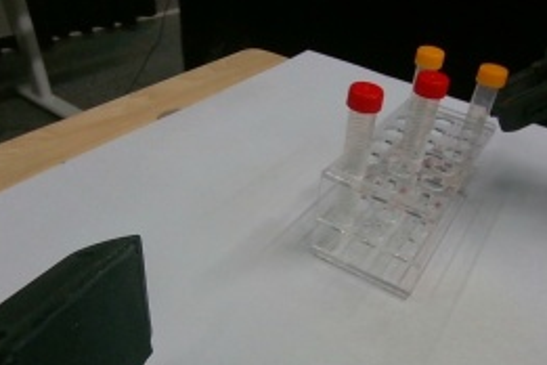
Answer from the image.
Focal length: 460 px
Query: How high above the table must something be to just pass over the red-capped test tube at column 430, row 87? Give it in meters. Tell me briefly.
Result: Its top is 0.127 meters up.
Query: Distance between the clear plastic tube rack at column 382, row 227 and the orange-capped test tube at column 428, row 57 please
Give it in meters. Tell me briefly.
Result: Just about 0.148 meters.
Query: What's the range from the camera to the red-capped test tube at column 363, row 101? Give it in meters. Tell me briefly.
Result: Somewhere near 0.260 meters.
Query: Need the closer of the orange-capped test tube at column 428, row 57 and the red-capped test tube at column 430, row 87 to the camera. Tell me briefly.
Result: the red-capped test tube
